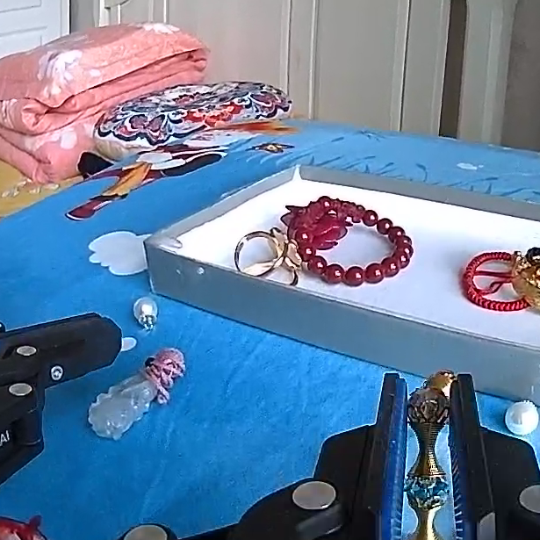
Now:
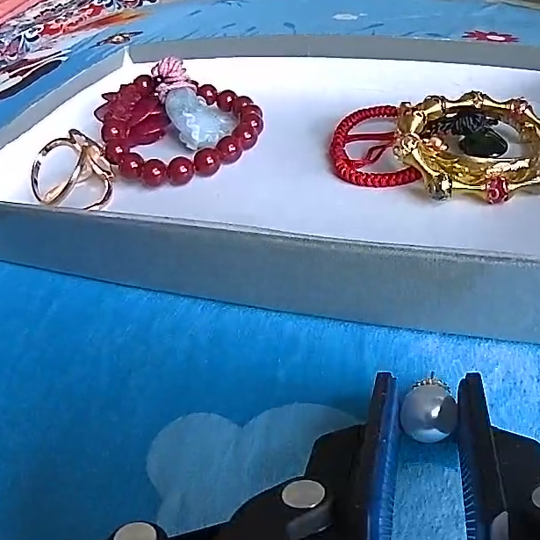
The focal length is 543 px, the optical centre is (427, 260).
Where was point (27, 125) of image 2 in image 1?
[222, 211]
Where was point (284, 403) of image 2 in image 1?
hidden
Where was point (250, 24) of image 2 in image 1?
[388, 159]
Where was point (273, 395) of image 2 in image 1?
hidden
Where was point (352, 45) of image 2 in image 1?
[481, 200]
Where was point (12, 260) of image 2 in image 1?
[217, 312]
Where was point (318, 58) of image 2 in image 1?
[454, 206]
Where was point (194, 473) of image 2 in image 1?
hidden
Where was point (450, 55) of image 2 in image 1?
out of view
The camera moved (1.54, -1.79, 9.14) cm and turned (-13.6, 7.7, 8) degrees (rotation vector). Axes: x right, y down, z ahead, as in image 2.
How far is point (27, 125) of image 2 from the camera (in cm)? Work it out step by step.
Match in image 1: (222, 211)
Lens distortion: too large to triangulate
Depth ≈ 21.6 cm
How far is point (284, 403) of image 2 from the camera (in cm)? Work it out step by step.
Match in image 1: hidden, so can't triangulate
Depth ≈ 13.3 cm
